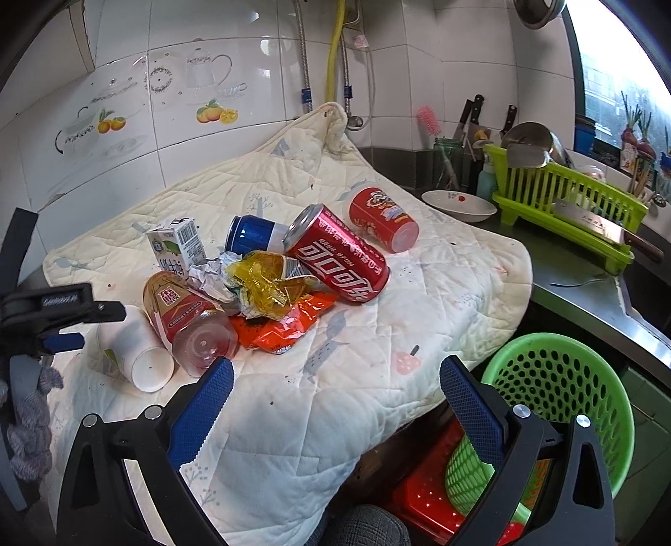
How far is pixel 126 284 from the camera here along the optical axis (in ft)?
1.203

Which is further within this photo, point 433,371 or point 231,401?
point 433,371

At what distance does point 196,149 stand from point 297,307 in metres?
0.457

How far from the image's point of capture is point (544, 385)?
0.290 m

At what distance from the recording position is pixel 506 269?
13.33 inches

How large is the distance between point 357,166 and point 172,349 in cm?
55.9

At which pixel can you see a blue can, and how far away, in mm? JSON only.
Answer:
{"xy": [252, 235], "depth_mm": 286}

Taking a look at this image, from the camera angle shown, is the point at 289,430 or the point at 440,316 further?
the point at 440,316

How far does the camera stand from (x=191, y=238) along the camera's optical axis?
0.295 m

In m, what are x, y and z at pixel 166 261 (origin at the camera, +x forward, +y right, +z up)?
(0.298, -0.231, 0.033)

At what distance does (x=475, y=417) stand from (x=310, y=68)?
765 millimetres

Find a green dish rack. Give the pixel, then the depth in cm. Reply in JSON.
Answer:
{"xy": [542, 206], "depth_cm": 40.8}

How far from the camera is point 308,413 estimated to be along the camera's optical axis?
19.2cm

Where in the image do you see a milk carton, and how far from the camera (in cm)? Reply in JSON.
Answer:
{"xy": [176, 248], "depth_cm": 27.6}

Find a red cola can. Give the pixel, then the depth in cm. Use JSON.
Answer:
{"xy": [336, 256], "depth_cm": 25.2}

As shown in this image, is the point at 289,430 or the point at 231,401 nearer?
the point at 289,430

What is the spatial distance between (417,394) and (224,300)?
0.214 metres

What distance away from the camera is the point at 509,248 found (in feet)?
1.176

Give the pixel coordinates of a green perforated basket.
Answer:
(558,399)

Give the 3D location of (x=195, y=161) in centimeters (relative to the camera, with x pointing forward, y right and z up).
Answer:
(46.1, -30.8, 27.4)

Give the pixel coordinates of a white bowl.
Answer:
[457, 206]

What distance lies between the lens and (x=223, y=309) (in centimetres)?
23.6

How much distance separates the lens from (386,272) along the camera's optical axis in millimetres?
276
